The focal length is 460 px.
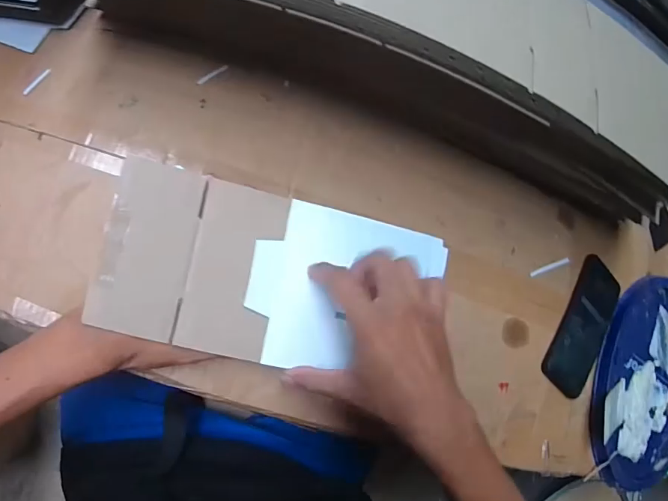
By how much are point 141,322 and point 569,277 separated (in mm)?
481

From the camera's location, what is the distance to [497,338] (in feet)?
1.552

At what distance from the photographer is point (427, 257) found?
440 mm

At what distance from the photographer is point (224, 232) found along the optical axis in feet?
1.207

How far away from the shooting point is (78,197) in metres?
0.369

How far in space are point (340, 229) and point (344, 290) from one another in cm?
8.1

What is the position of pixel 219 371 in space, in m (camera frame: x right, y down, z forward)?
(-0.094, 0.103, 0.373)

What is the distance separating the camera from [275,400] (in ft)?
1.280

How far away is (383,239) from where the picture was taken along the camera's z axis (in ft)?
1.383

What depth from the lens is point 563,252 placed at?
1.707ft

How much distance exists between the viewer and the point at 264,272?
14.84 inches

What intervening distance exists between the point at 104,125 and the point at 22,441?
3.209ft

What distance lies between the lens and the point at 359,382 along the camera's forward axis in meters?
0.322

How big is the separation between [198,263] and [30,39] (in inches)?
12.85

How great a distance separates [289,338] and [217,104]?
236mm

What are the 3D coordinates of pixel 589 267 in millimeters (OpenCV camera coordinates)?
(330, 23, 520)

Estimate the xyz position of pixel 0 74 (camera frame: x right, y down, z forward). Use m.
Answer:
(-0.349, -0.194, 0.373)
